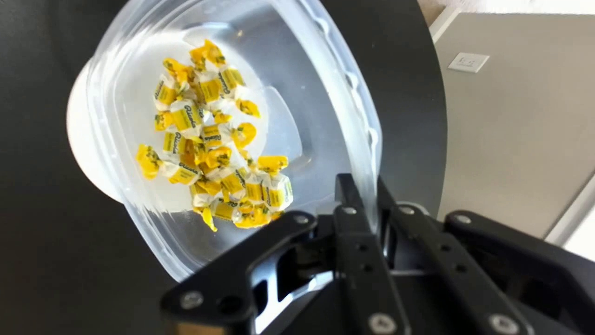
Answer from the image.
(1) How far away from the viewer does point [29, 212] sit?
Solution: Depth: 13.3 inches.
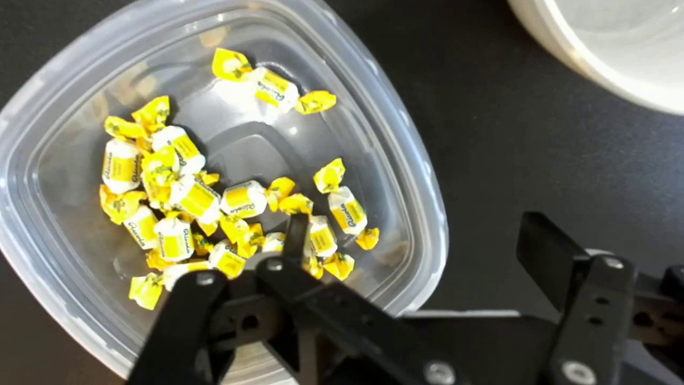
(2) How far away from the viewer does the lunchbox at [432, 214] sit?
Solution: Depth: 8.1 inches.
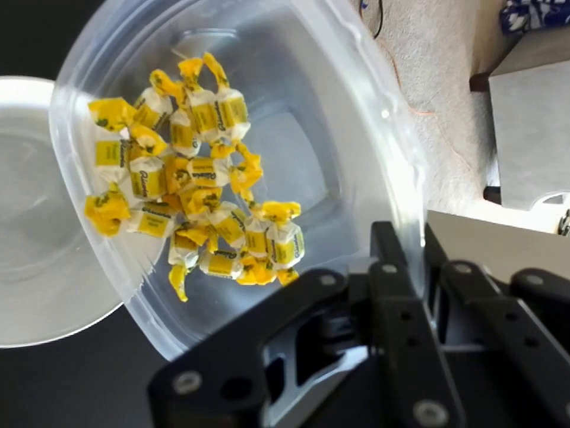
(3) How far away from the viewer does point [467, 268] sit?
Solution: Depth: 4.9 inches.
